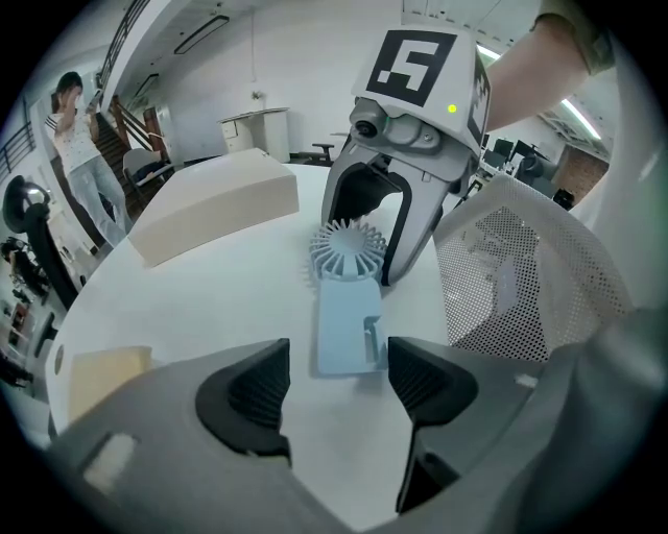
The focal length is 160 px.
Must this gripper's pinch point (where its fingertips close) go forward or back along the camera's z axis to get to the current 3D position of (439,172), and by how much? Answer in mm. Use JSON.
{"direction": "back", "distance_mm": 24}

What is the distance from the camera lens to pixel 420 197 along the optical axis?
0.10 m

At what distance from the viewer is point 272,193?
7.62 inches

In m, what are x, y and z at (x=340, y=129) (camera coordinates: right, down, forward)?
(0.047, -1.770, 1.747)

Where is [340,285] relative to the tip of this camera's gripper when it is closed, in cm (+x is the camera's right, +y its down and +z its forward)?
(-0.5, -3.4, 1.5)

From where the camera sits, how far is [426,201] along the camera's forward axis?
3.85 inches

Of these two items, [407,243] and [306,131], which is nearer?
[407,243]

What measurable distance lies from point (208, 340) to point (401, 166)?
0.21 m

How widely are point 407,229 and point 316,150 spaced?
2527 mm

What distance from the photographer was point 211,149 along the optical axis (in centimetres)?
237.8

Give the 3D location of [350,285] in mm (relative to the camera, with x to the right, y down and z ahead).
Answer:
(10, 19, 125)

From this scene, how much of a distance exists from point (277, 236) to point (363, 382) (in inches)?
7.22

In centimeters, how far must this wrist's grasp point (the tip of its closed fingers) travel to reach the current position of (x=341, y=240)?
7.8

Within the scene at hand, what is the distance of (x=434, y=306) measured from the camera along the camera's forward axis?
0.14 meters

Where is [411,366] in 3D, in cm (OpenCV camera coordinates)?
(3.7, 5.2, 6.5)

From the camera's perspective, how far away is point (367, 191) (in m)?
0.17

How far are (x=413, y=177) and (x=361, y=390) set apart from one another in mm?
155

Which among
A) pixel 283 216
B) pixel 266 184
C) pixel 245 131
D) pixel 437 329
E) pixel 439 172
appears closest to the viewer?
pixel 439 172

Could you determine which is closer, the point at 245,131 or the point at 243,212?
the point at 243,212

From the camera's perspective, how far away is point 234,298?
131 millimetres

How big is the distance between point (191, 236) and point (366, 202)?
22.7 cm

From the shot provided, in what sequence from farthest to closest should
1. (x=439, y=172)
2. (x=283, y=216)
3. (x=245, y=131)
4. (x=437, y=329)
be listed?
1. (x=245, y=131)
2. (x=283, y=216)
3. (x=437, y=329)
4. (x=439, y=172)

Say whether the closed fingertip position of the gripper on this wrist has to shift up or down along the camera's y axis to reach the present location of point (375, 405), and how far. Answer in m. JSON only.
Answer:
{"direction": "down", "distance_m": 0.045}

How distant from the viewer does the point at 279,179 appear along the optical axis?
186 millimetres

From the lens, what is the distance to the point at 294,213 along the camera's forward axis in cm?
23.4

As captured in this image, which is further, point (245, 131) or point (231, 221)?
point (245, 131)

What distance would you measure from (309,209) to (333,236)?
0.13 meters
